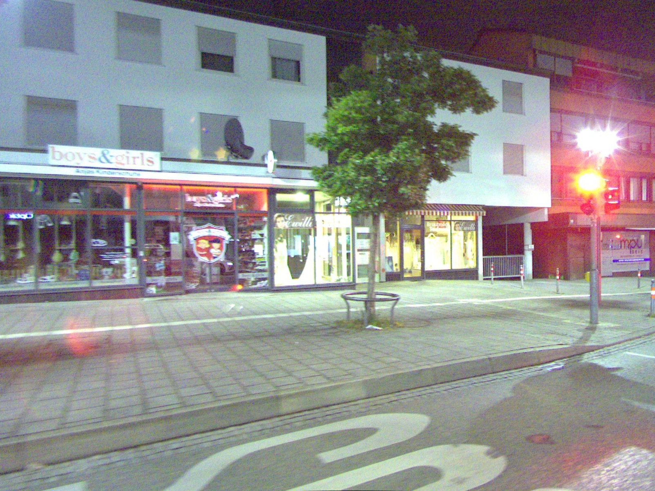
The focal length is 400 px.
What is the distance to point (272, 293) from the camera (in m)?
11.5

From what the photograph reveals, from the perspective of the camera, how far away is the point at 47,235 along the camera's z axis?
18.4m

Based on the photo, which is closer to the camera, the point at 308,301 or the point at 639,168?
the point at 308,301

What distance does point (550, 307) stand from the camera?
33.2 ft

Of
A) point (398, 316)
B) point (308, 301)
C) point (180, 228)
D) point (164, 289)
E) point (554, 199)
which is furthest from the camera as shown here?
point (554, 199)

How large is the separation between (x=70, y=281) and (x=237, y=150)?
548 cm

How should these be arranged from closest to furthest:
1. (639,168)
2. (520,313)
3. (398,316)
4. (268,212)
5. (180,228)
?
(398,316), (520,313), (268,212), (180,228), (639,168)

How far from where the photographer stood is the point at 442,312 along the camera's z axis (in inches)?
360

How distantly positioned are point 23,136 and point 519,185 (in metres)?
19.8

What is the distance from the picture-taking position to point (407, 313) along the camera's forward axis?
8.93 m

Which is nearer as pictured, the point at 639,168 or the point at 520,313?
the point at 520,313

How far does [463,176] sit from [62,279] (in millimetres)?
15520

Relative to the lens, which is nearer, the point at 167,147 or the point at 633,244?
the point at 167,147

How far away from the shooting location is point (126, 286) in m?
11.0

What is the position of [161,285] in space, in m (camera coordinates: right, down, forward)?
(-4.51, 1.06, 11.39)

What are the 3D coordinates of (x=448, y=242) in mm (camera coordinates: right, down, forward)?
(5627, -122, 18415)

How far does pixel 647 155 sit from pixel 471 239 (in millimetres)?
14808

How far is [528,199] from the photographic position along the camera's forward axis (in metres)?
19.5

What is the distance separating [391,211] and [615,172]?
891 inches

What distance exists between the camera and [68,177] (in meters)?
10.5

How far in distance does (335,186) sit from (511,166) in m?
14.6

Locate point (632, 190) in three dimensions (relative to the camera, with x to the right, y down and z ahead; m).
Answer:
(19.22, -3.35, 24.12)

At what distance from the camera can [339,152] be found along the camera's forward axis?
7.38m
